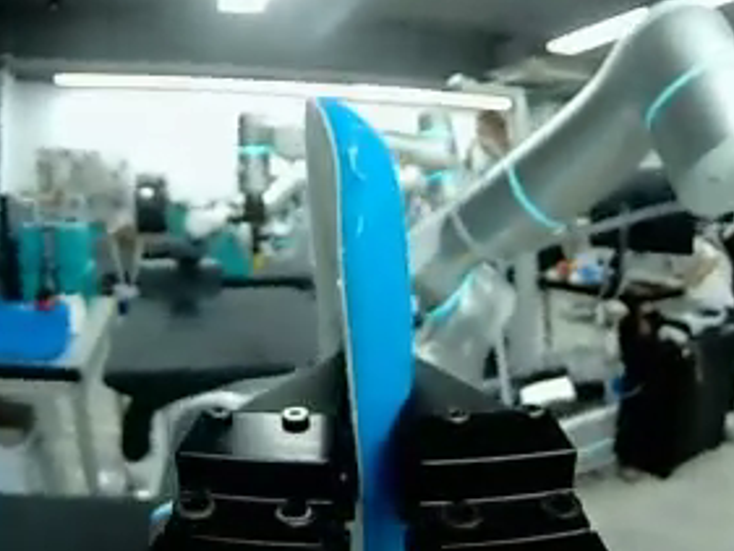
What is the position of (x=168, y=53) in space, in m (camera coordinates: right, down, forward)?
(-1.816, -1.937, 4.466)

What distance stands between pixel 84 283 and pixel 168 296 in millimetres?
394

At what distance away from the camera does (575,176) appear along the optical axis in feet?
1.61

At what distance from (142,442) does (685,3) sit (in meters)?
1.36

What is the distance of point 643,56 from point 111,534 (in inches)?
28.88

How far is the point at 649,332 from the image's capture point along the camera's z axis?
2.06m

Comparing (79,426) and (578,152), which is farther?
(79,426)

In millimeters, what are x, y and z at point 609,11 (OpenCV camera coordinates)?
(2243, -2313, 4265)

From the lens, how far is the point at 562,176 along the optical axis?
49.6cm

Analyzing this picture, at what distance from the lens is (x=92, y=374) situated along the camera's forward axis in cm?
126.0

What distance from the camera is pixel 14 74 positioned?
4.15 m

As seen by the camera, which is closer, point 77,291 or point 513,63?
point 77,291

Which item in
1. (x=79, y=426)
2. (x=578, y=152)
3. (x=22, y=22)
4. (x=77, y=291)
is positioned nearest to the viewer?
(x=578, y=152)

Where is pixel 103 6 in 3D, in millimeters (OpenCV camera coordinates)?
(-2411, -2303, 4123)

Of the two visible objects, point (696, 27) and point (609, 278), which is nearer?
point (696, 27)

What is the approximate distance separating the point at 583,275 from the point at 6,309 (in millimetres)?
2281

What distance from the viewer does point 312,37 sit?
15.476 ft

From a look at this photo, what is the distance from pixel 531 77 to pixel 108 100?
403.0cm

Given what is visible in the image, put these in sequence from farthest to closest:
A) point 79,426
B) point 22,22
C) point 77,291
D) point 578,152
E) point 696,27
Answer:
point 22,22 → point 77,291 → point 79,426 → point 578,152 → point 696,27

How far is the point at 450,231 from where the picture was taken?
1.955 ft

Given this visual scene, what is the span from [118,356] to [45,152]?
13.148 ft

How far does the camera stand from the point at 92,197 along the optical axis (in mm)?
4473

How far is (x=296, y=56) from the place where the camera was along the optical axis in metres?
4.72
